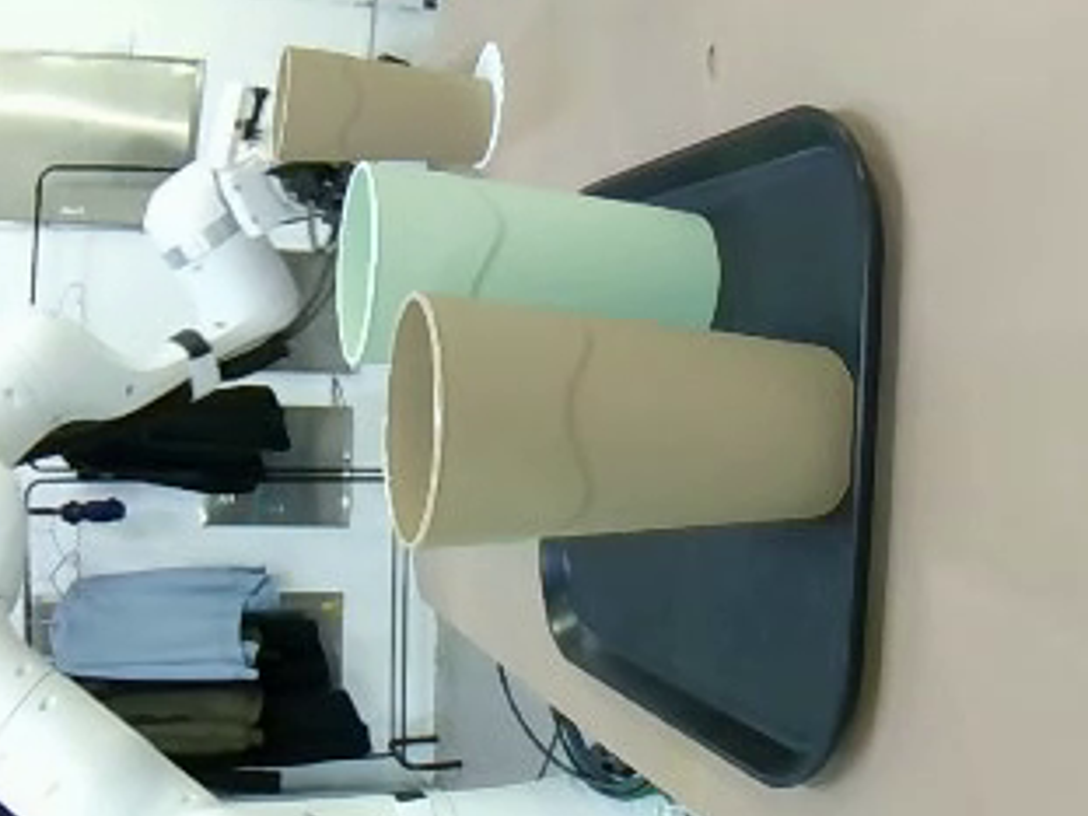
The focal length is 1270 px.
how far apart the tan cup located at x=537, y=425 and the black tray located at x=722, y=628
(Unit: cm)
Best guess: 18.9 centimeters.
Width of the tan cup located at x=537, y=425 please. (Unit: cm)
Looks like 7.0 centimeters.
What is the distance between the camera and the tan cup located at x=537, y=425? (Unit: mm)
Depth: 392 millimeters.
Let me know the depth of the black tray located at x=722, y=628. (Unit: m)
About 0.553 meters.
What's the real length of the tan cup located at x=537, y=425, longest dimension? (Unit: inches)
My estimate is 6.6 inches.
